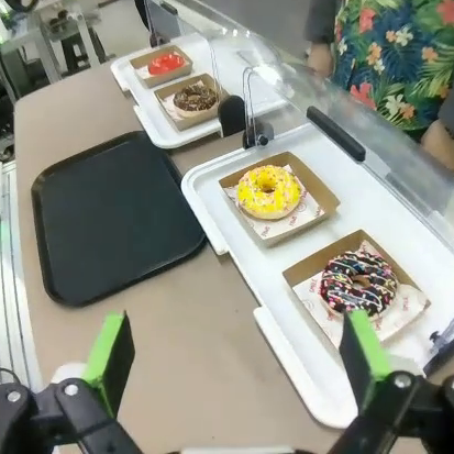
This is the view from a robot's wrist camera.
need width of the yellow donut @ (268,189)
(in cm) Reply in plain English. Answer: Side to side, the width of the yellow donut @ (268,189) is about 9.1 centimeters.
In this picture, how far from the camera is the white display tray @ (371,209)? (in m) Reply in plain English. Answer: The range from the camera to the white display tray @ (371,209) is 0.559 meters.
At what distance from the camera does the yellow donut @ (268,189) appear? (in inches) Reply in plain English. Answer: The yellow donut @ (268,189) has a depth from the camera of 23.2 inches.
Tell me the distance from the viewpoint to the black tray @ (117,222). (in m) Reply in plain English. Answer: The depth of the black tray @ (117,222) is 0.624 meters.
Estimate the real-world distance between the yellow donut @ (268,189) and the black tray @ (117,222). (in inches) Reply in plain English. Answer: Measured point to point, the yellow donut @ (268,189) and the black tray @ (117,222) are 9.7 inches apart.
